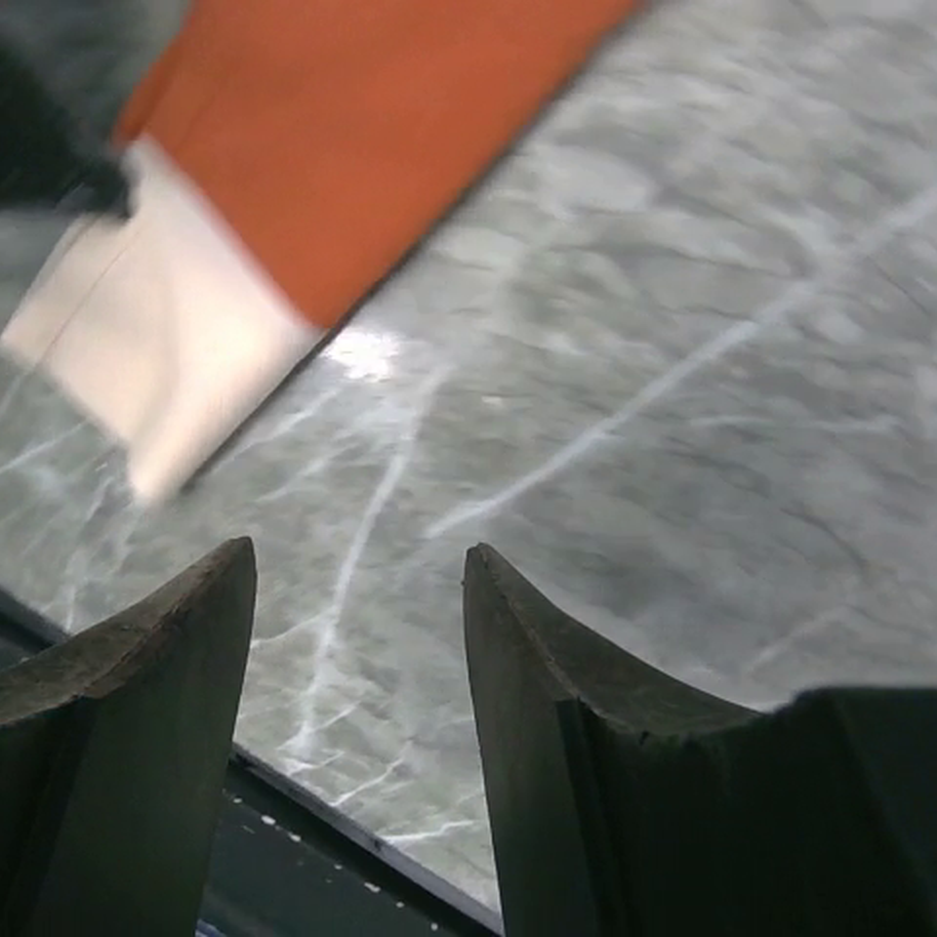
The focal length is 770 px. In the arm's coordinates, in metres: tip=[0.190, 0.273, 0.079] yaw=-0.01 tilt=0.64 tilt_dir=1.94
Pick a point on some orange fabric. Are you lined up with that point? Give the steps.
Orange fabric: pixel (330, 122)
Going straight down, the gripper lands at: (432, 462)
Gap right in the image ≈ -0.024 m
Gap up in the image ≈ 0.088 m
Image right, in the arm's axes = (cos(yaw), sin(yaw)) = (cos(-0.01), sin(-0.01)) = (1.000, -0.010)
Image up, in the arm's axes = (-sin(yaw), cos(yaw)) = (0.010, 1.000)
Move = gap right · image right + gap up · image up = -0.024 · (1.000, -0.010) + 0.088 · (0.010, 1.000) = (-0.023, 0.088) m
Target = tip + move = (0.190, 0.273) + (-0.023, 0.088) = (0.167, 0.361) m
Length of the move = √((-0.023)² + 0.088²) = 0.091 m
Lined up (within 0.02 m)? 0.091 ≥ 0.02, so no
